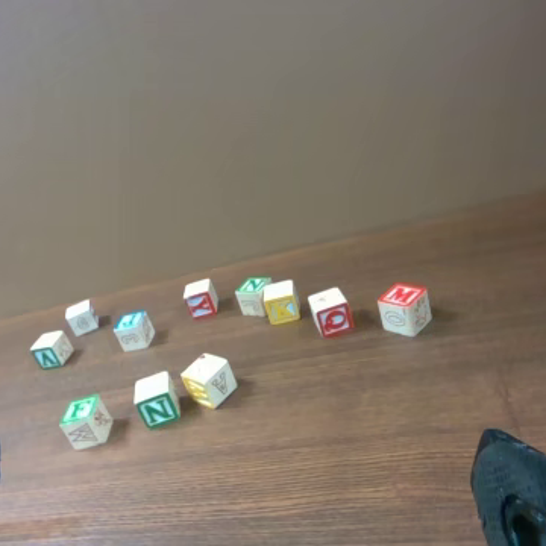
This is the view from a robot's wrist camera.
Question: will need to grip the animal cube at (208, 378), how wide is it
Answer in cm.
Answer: 4.2

